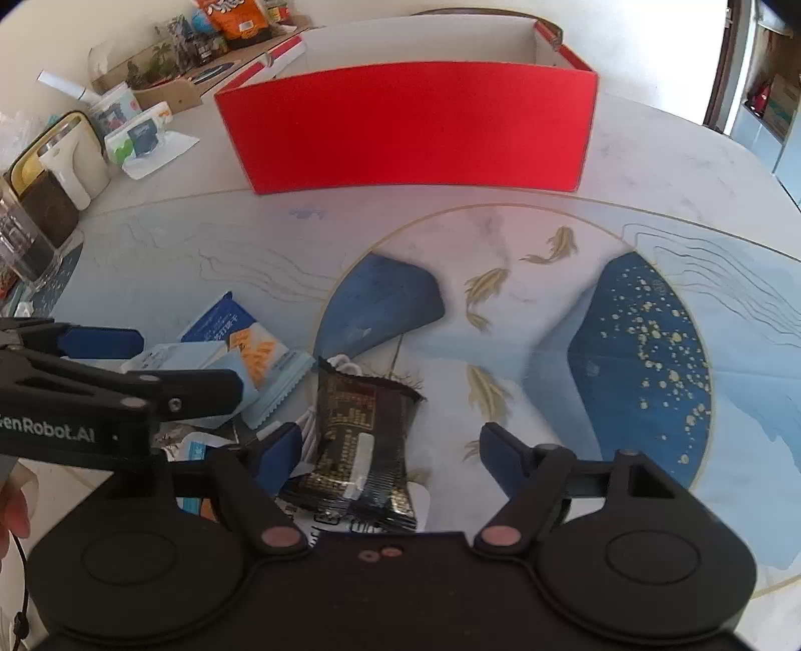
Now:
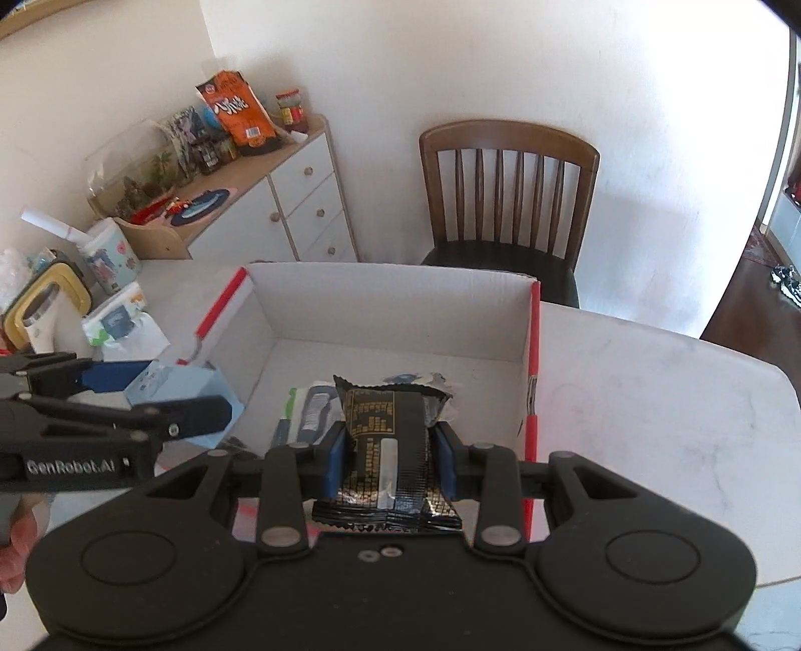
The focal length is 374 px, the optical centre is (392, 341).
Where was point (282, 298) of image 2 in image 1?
[330, 58]
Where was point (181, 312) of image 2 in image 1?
[207, 124]
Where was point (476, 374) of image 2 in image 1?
hidden
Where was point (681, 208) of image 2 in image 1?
[640, 81]
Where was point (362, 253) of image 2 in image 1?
hidden
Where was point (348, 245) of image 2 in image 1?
hidden
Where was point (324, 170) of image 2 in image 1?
hidden
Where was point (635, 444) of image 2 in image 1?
[640, 142]
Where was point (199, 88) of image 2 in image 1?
out of view
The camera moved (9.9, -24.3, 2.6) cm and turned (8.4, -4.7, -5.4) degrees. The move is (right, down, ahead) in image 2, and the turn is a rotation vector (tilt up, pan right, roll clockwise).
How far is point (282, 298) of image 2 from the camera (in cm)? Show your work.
In image 1: (330, 58)
Lens distortion: too large to triangulate
Depth ≈ 36.8 cm
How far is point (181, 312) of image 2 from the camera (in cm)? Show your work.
In image 1: (207, 124)
Lens distortion: too large to triangulate
Depth ≈ 49.1 cm
